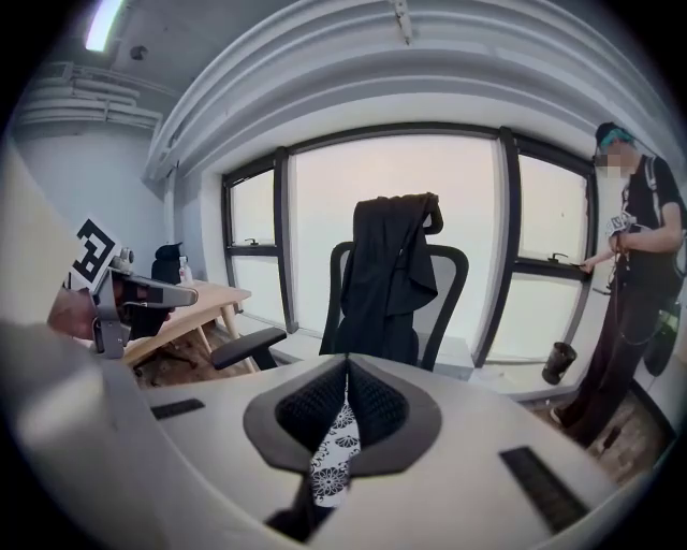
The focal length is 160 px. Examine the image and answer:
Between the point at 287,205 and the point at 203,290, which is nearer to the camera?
the point at 203,290

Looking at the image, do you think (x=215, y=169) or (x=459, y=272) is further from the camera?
(x=215, y=169)

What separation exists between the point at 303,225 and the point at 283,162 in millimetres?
561

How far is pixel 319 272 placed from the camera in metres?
1.322

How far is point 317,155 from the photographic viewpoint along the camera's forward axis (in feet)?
3.672

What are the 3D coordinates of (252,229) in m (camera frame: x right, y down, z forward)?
(-0.939, -0.457, 1.486)

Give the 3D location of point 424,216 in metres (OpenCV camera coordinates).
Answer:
(0.278, -0.204, 0.522)

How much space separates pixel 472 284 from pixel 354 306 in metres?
0.875

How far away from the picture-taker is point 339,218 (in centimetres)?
116.4

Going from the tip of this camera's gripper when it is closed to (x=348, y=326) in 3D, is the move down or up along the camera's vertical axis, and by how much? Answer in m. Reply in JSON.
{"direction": "down", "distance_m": 0.135}

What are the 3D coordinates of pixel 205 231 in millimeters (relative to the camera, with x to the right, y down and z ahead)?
(-1493, -459, 1390)

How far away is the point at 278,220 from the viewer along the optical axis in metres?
1.257

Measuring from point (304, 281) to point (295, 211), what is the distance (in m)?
0.616

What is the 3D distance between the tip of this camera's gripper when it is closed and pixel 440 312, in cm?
47.9

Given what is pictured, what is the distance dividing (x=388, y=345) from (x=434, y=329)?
15.8 centimetres

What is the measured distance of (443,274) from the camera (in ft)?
1.580

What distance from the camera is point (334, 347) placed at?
618mm

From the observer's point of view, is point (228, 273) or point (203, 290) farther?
point (228, 273)

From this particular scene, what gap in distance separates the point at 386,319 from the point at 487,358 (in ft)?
3.788

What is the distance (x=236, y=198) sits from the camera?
1.499m

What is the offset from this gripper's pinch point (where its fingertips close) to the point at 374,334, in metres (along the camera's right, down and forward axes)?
(0.104, 0.151, 0.422)

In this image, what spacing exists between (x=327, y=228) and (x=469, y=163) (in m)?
1.091

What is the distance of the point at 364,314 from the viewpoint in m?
0.552

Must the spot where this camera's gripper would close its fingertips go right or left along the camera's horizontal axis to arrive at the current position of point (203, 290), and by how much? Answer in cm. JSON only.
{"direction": "left", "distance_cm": 82.5}

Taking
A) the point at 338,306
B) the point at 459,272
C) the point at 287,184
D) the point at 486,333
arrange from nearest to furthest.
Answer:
the point at 459,272 → the point at 338,306 → the point at 486,333 → the point at 287,184

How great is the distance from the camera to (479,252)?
866 millimetres

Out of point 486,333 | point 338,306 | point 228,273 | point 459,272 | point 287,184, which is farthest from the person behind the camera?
point 228,273
